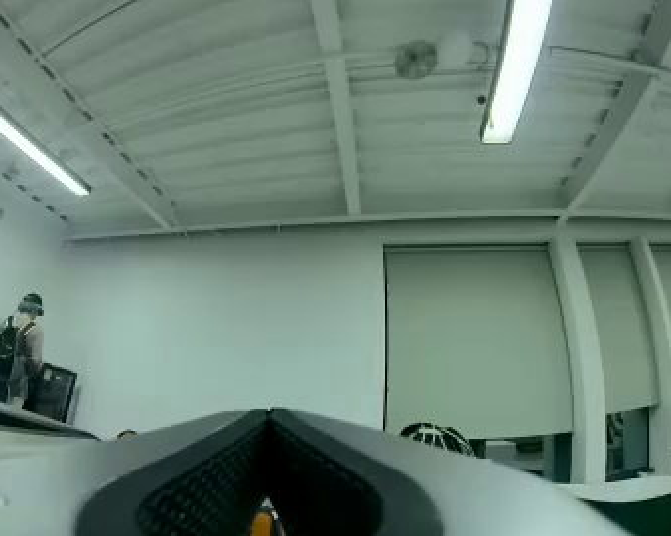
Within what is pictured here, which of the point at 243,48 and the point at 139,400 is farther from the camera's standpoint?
the point at 139,400

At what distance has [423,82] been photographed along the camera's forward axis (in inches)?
59.87

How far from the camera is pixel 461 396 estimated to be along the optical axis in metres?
2.066

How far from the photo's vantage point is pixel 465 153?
6.517 ft

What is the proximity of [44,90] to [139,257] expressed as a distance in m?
1.901

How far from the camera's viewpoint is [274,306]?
93.76 inches

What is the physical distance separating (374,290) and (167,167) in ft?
6.354

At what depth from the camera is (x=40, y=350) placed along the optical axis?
1.933 m

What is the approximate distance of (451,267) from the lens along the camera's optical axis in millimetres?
2459

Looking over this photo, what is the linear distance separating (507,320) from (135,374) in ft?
10.342

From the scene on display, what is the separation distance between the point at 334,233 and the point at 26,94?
8.282ft

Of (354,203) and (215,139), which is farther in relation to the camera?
(354,203)

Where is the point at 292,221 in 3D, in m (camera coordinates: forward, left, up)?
(2.483, 0.351, 0.393)

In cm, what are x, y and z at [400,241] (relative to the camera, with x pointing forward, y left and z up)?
(250.0, -53.3, 21.8)

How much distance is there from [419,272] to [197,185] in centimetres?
200.7

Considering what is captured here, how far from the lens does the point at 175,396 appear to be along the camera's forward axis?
2.135 m

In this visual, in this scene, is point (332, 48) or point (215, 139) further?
point (215, 139)

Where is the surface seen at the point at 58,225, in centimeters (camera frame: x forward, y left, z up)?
(277.3, 345.4, 55.4)

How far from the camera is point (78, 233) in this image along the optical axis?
286.1 centimetres

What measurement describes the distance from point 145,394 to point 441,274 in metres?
2.698

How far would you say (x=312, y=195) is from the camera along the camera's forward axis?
8.142 ft
